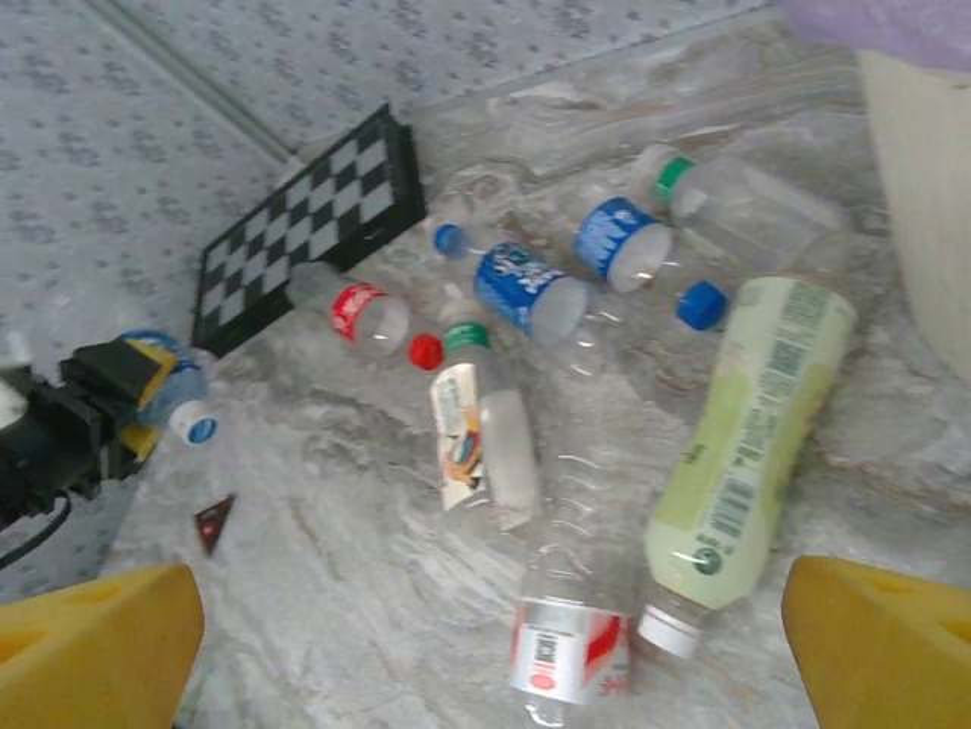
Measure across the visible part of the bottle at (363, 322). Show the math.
Actual size: about 5.8 cm
Edges: (353, 345), (380, 289)
Size in the image = sqrt((380 - 353)^2 + (345 - 289)^2) = 62 px
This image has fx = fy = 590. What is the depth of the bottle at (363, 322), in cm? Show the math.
Distance from the camera = focal length * actual size / size in the image = 590 * 5.8 / 62 = 55.2 cm
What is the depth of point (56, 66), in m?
0.717
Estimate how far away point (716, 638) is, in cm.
33.5
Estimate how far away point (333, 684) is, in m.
0.469
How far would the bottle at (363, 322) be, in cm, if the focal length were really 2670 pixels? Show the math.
Distance from the camera = focal length * actual size / size in the image = 2670 * 5.8 / 62 = 249.8 cm
